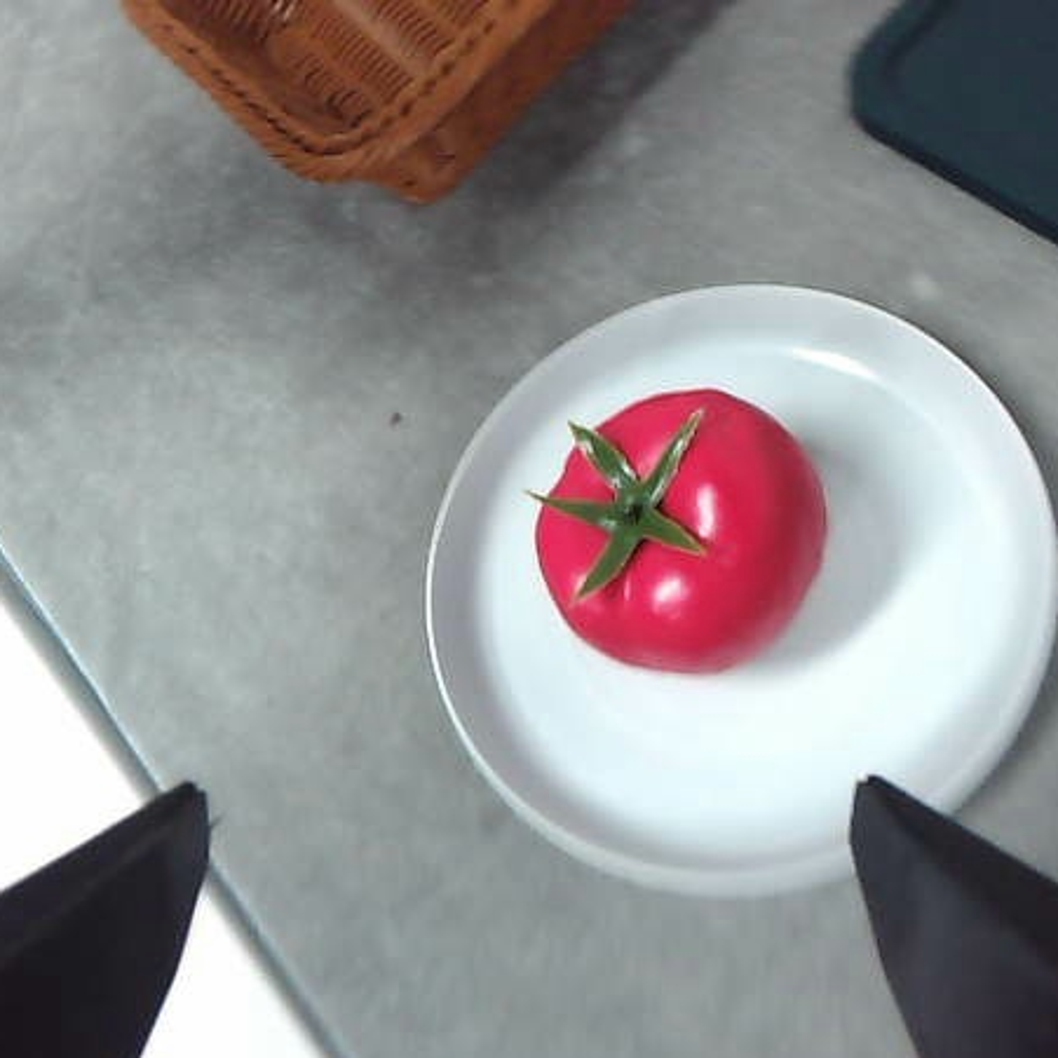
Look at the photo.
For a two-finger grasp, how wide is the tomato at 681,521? 81 millimetres
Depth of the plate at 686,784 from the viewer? 312 millimetres
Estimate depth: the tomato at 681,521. 286 millimetres
